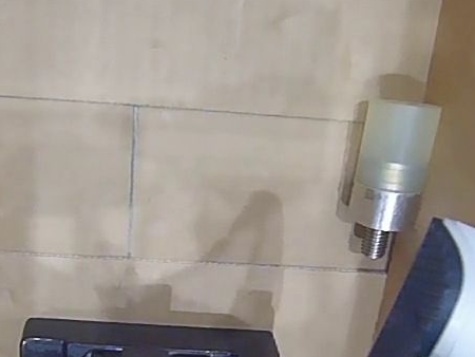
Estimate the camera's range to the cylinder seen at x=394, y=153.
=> I'd say 183 mm.
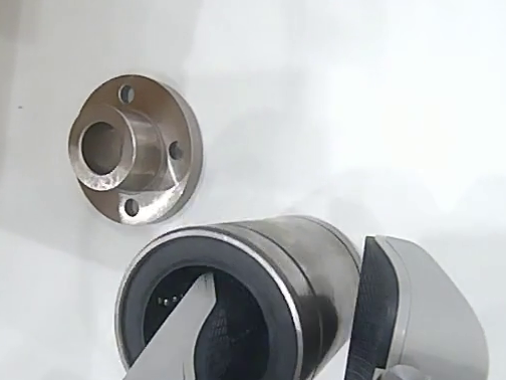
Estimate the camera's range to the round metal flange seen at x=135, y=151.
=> I'd say 169 mm.
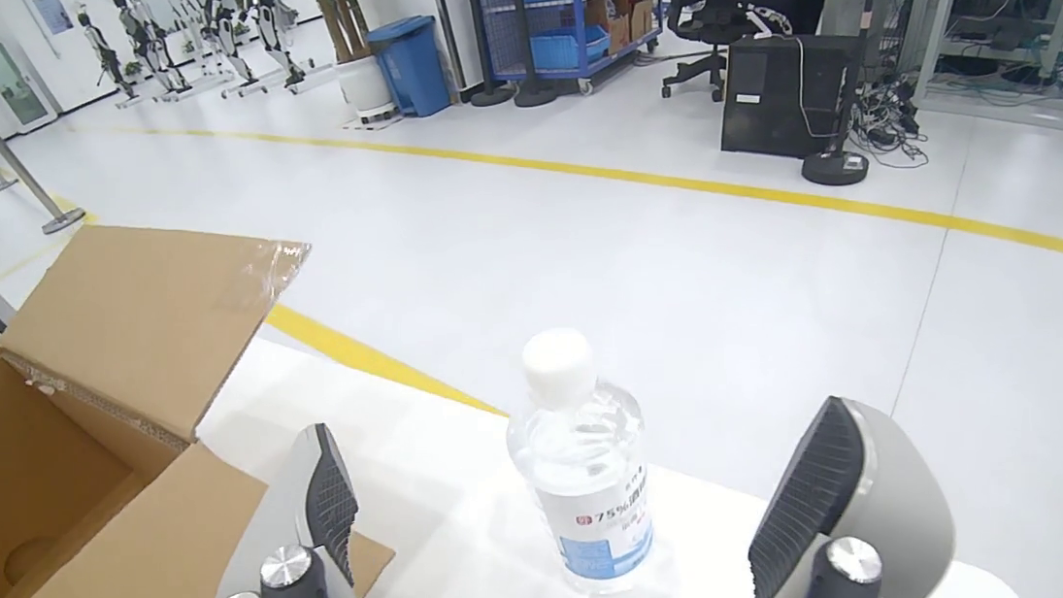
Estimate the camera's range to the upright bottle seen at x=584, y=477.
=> I'd say 215 mm.
